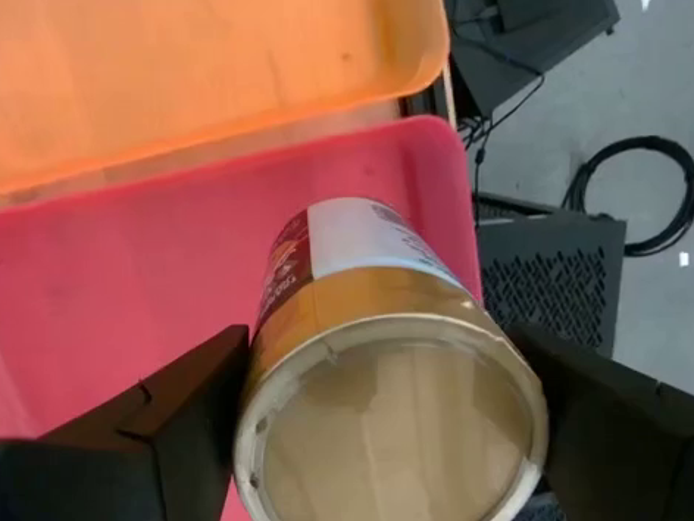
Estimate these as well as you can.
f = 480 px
Less than 130 millimetres between the lens and pixel (13,328)? Reply YES or NO. Answer: NO
distance pixel (330,43) and pixel (105,184)
Report lengths in mm. Answer: ~135 millimetres
I want the one farther from the camera, pixel (372,454) or pixel (105,184). Answer: It's pixel (105,184).
